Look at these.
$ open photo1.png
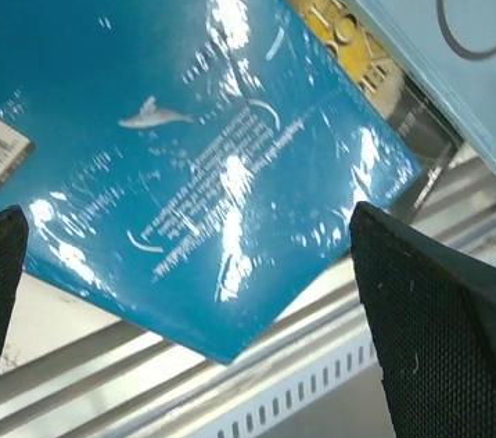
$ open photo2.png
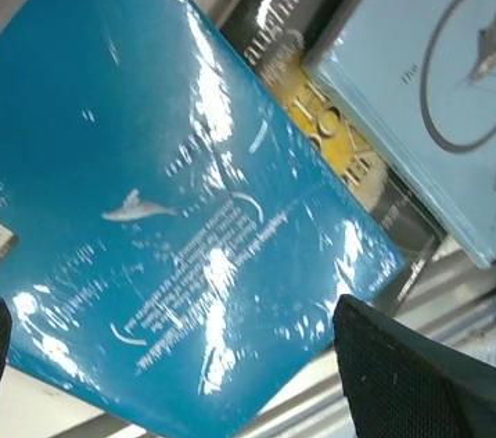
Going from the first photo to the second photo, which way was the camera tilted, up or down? Up
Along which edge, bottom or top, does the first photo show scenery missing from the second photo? Bottom
